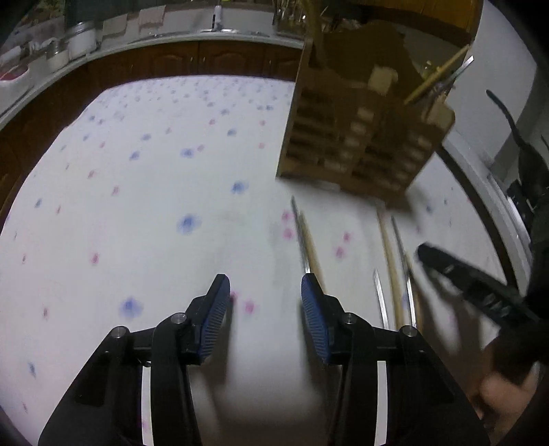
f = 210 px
I'd like the distance from the camera to the spot at [300, 321].
(A) 66 millimeters
(B) 264 millimeters
(C) 132 millimeters
C
How far from the camera would you say the spot at [142, 189] is?
(A) 109 millimeters
(B) 68 millimeters
(C) 173 millimeters
C
does the spot at [102, 302] sit closer to the lens than the spot at [419, 183] does
(A) No
(B) Yes
B
From the camera's viewpoint, is the spot at [406, 118] closer in than the spot at [356, 188]?
(A) No
(B) Yes
B
